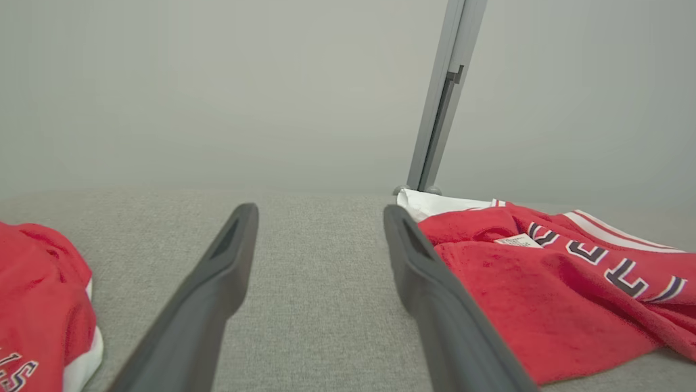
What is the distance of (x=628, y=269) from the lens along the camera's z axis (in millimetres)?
264

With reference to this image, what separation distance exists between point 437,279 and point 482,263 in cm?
17.6

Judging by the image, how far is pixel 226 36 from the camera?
57.4cm

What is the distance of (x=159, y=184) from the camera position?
69.0 centimetres

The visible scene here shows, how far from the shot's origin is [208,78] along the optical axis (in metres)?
0.604

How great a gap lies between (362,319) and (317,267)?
64mm

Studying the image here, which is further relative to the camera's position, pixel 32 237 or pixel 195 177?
pixel 195 177

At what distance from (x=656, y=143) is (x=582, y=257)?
73.9 cm

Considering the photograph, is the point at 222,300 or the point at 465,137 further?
the point at 465,137

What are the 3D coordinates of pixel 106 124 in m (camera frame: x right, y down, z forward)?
(-0.477, -0.142, 0.622)

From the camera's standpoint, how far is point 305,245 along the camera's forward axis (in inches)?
12.41

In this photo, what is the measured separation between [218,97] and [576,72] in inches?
27.78

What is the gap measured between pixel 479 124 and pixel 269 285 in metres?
0.599

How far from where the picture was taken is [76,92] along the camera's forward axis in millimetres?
587

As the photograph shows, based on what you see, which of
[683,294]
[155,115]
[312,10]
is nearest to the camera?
[683,294]

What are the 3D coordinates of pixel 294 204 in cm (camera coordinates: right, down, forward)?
(-6.4, 1.0, 39.4)

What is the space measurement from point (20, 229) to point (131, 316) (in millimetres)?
136

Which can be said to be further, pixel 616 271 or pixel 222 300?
pixel 616 271

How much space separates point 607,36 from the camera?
2.104 ft

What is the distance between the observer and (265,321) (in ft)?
0.758

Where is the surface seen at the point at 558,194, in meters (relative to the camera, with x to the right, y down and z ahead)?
(0.495, -0.003, 0.807)

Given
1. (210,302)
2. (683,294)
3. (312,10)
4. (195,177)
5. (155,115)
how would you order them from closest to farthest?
(210,302), (683,294), (312,10), (155,115), (195,177)

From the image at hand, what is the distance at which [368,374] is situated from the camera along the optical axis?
0.206 metres
